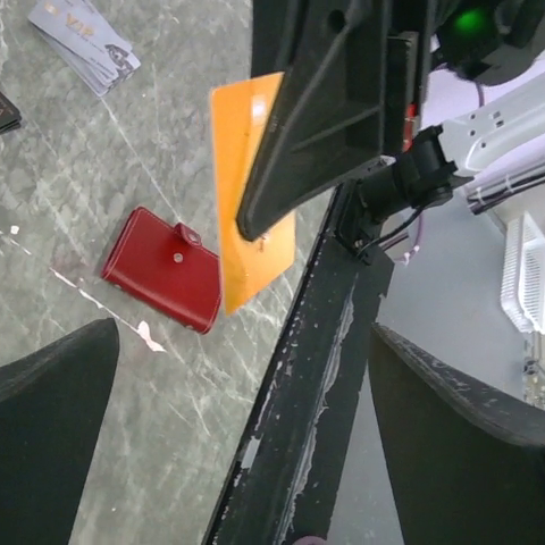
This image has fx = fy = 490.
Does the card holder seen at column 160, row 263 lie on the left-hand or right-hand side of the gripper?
left
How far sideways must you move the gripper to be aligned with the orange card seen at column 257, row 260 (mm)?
right: 4
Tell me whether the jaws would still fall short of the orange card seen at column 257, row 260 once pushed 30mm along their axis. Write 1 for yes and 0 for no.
1
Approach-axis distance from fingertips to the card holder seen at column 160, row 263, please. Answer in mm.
194
